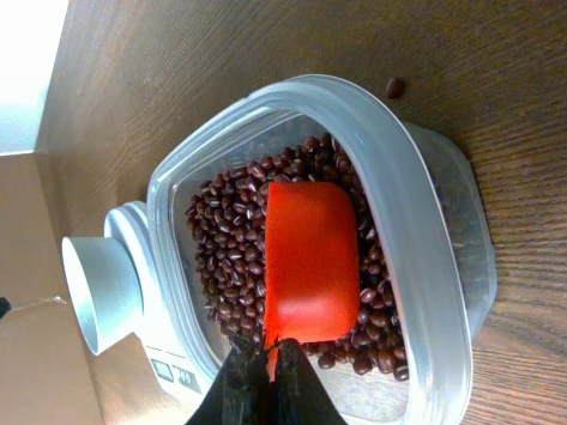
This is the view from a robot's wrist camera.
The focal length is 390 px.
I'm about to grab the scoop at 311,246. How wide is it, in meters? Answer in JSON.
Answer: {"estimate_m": 0.029}
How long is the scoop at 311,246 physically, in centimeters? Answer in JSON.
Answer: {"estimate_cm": 5.3}
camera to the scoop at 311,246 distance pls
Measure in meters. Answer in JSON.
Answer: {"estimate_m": 0.122}
